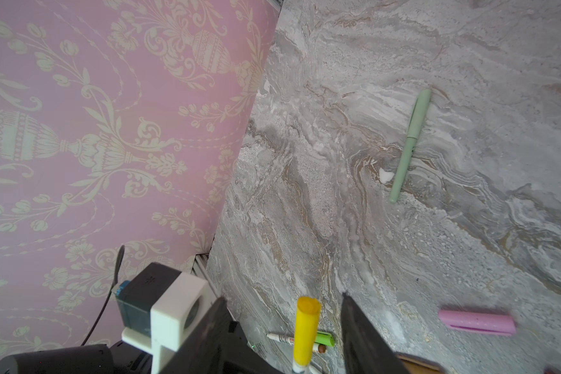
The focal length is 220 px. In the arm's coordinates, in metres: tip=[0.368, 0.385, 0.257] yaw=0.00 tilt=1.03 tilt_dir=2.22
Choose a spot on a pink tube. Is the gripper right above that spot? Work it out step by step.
Pink tube: pixel (477, 323)
Where the gripper would land: (420, 271)
Offset right in the image ≈ 0.044 m
Offset up in the image ≈ -0.041 m
Image right, in the arm's axes = (cos(yaw), sin(yaw)) = (cos(0.00), sin(0.00)) = (1.000, 0.000)
Image up, in the arm's axes = (-sin(yaw), cos(yaw)) = (0.000, 1.000)
Move = offset right × image right + offset up × image up = 0.044 × (1.000, 0.000) + (-0.041) × (0.000, 1.000) = (0.044, -0.041) m
Target = tip + move = (0.368, 0.385) + (0.044, -0.041) = (0.412, 0.344) m
Distance to move = √(0.044² + (-0.041)²) = 0.060 m
Lined up (within 0.02 m)? 0.060 ≥ 0.02, so no
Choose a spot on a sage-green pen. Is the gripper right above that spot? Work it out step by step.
Sage-green pen: pixel (420, 109)
Where the gripper would land: (420, 271)
Offset right in the image ≈ 0.033 m
Offset up in the image ≈ 0.182 m
Image right, in the arm's axes = (cos(yaw), sin(yaw)) = (cos(0.00), sin(0.00)) = (1.000, 0.000)
Image up, in the arm's axes = (-sin(yaw), cos(yaw)) = (0.000, 1.000)
Move = offset right × image right + offset up × image up = 0.033 × (1.000, 0.000) + 0.182 × (0.000, 1.000) = (0.033, 0.182) m
Target = tip + move = (0.368, 0.385) + (0.033, 0.182) = (0.401, 0.567) m
Distance to move = √(0.033² + 0.182²) = 0.185 m
Lined up (within 0.02 m)? 0.185 ≥ 0.02, so no
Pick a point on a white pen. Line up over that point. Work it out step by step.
White pen: pixel (322, 349)
Where the gripper would land: (420, 271)
Offset right in the image ≈ -0.147 m
Offset up in the image ≈ -0.111 m
Image right, in the arm's axes = (cos(yaw), sin(yaw)) = (cos(0.00), sin(0.00)) = (1.000, 0.000)
Image up, in the arm's axes = (-sin(yaw), cos(yaw)) = (0.000, 1.000)
Move = offset right × image right + offset up × image up = -0.147 × (1.000, 0.000) + (-0.111) × (0.000, 1.000) = (-0.147, -0.111) m
Target = tip + move = (0.368, 0.385) + (-0.147, -0.111) = (0.221, 0.274) m
Distance to move = √((-0.147)² + (-0.111)²) = 0.184 m
Lined up already (within 0.02 m)? 0.184 ≥ 0.02, so no
